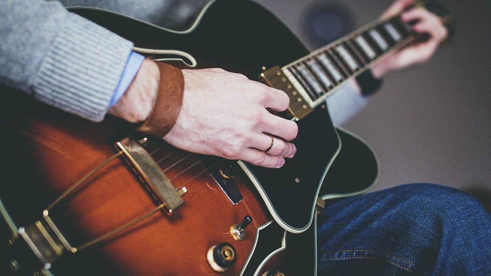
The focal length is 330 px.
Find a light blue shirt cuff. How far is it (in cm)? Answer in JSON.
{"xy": [127, 76], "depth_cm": 32.6}
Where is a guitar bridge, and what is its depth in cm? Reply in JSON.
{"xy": [151, 173], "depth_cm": 33.6}
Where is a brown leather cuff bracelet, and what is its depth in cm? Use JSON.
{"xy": [165, 102], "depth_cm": 33.4}
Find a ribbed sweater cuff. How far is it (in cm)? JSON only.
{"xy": [82, 68], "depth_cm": 30.4}
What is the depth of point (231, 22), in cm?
49.0
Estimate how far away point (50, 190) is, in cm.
30.6
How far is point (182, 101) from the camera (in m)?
0.344
